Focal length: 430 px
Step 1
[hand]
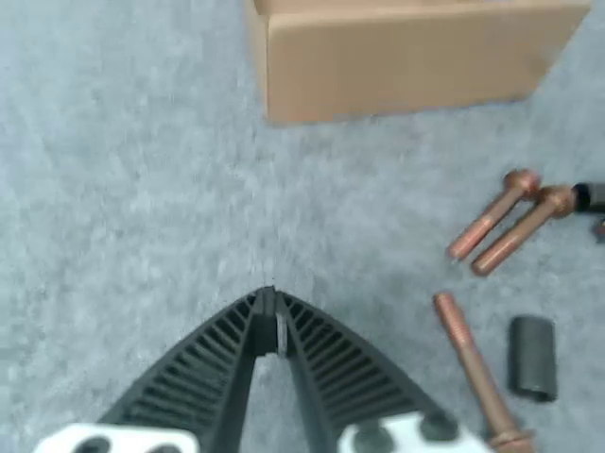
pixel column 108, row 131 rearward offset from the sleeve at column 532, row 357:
77 mm.
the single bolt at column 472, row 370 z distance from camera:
189 mm.
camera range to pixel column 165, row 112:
275 mm.
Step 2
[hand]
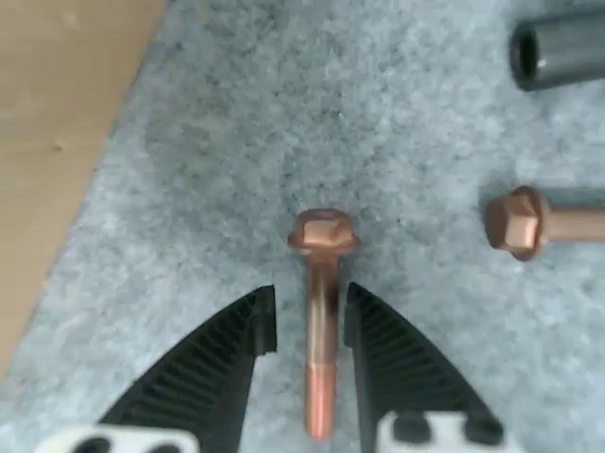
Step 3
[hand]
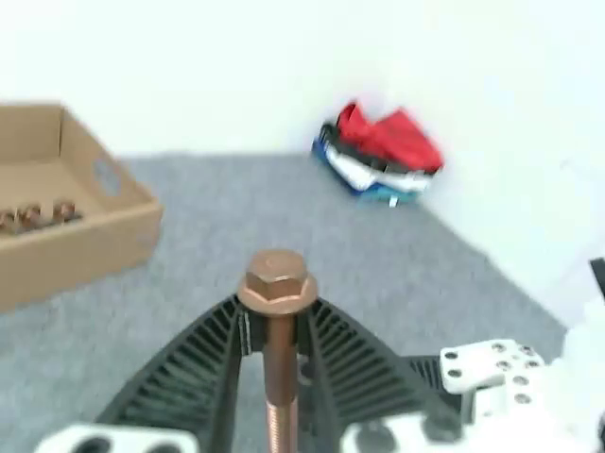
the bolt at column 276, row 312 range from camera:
112 mm.
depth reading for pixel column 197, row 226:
491 mm.
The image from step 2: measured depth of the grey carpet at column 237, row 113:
127 mm.
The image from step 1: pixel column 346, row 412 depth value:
80 mm.
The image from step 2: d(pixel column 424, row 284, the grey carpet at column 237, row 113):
77 mm.
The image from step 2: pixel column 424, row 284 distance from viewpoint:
132 mm.
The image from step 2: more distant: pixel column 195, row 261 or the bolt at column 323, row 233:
Pixel column 195, row 261.
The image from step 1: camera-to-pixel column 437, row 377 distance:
194 mm.
